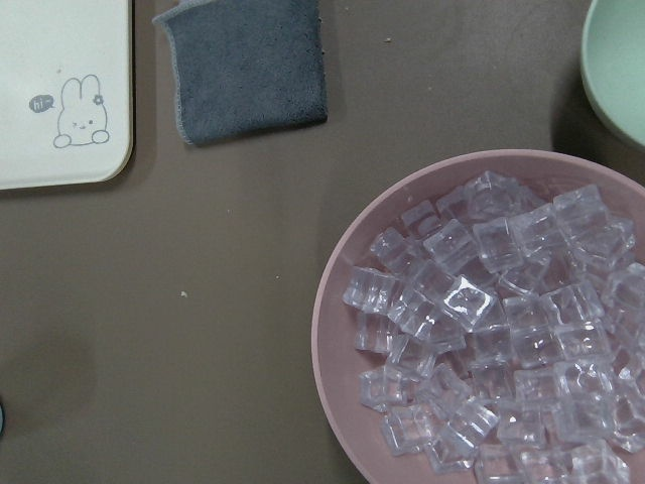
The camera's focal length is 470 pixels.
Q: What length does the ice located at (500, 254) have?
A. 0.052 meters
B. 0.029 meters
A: B
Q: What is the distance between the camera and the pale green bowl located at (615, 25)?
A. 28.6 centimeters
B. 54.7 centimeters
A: A
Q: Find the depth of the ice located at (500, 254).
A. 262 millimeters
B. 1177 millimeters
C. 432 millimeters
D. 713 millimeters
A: A
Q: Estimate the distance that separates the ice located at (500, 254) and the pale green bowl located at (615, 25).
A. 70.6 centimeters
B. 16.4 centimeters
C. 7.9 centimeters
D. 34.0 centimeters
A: B
